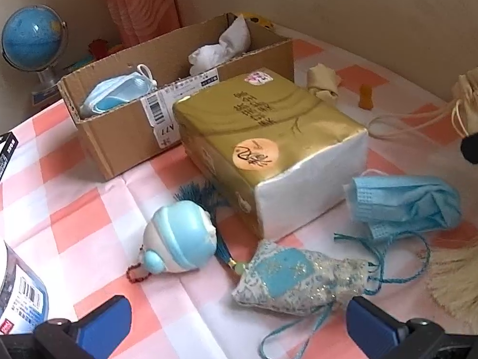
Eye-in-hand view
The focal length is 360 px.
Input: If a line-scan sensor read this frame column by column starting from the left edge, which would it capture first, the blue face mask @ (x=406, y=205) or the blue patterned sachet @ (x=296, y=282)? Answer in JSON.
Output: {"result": "the blue patterned sachet"}
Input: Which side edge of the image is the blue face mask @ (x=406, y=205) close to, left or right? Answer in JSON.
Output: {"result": "right"}
